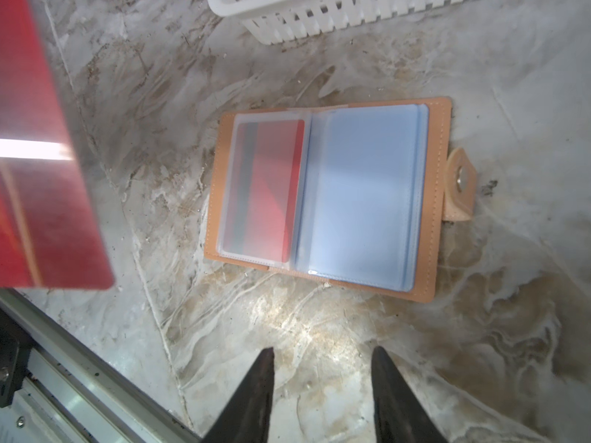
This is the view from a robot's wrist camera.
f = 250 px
Please say if the white slotted basket located at column 277, row 20 is on the left or right of the tool. Left
For the tool to point directly at the white slotted basket located at column 277, row 20, does it move up or down in the camera picture? Up
Would the gripper still be short of the white slotted basket located at column 277, row 20 after advancing 0.06 m in the direction it points? Write 1 for yes and 0 for no. 1
